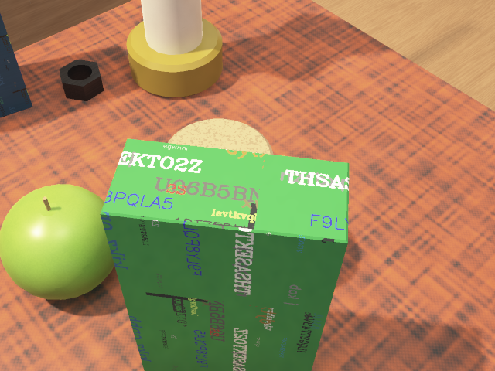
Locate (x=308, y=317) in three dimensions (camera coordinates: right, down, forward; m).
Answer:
(0.027, 0.058, 0.257)

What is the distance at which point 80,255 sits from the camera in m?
0.335

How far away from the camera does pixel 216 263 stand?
0.232 metres

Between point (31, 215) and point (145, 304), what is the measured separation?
0.111 meters

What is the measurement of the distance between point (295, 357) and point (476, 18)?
184.9cm

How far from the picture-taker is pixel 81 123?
1.564 feet

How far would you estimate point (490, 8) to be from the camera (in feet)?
6.286

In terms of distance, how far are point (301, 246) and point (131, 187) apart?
6.9 cm

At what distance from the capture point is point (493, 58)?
5.732 ft

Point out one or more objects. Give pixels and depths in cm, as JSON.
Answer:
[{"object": "nut", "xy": [80, 73], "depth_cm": 50.4}]

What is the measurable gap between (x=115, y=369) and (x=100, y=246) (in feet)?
0.241

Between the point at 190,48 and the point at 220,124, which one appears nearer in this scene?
the point at 220,124

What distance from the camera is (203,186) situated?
22.5cm

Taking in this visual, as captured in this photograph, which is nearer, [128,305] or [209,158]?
[209,158]

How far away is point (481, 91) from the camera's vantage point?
64.93 inches

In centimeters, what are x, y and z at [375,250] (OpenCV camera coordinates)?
(8.9, 4.5, 40.5)

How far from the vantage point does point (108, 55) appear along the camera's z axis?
533 mm

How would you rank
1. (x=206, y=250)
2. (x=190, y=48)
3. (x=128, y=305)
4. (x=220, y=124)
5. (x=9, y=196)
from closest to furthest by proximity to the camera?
(x=206, y=250), (x=128, y=305), (x=220, y=124), (x=9, y=196), (x=190, y=48)
